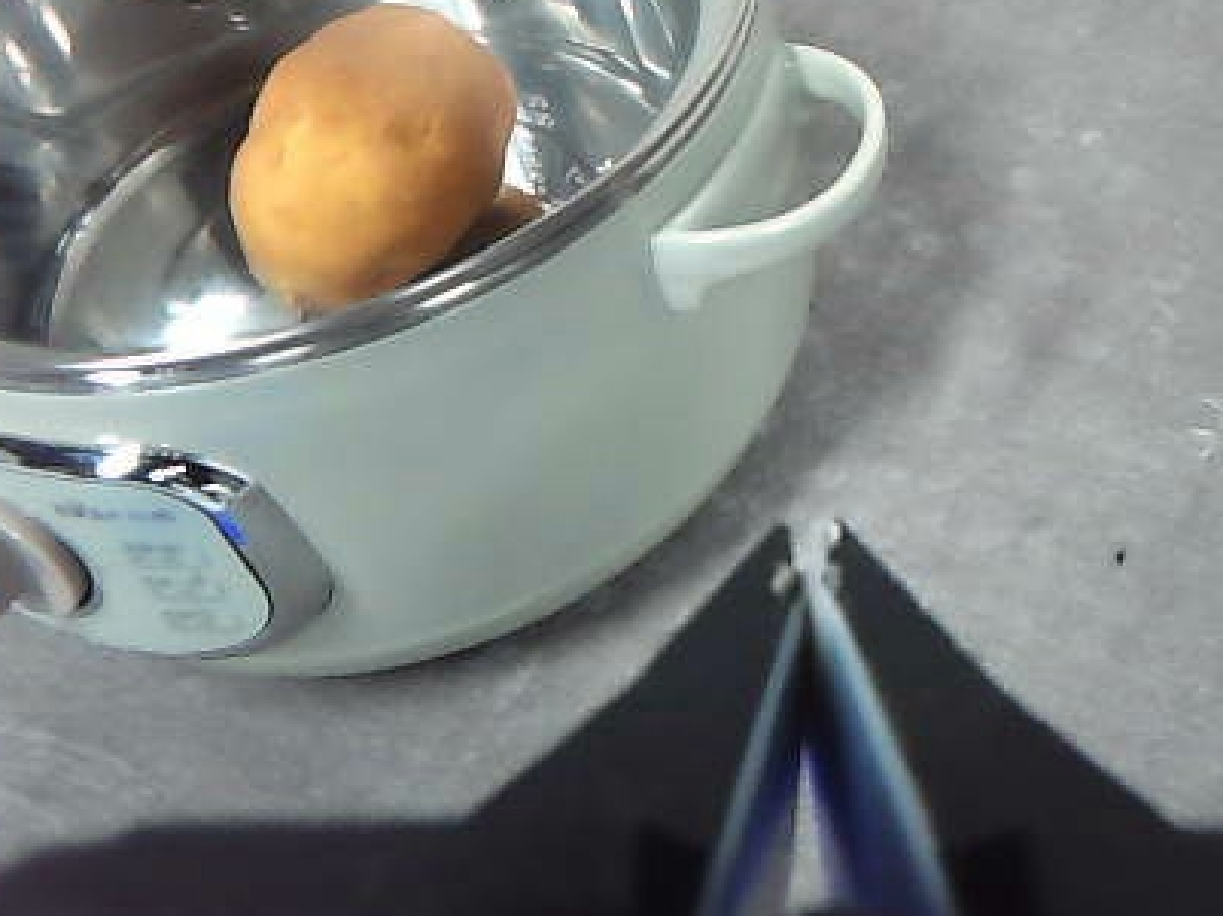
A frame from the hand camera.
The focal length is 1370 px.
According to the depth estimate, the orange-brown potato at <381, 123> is 35 centimeters from the camera.
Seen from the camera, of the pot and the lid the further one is the lid.
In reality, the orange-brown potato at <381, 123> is 9 centimeters wide.
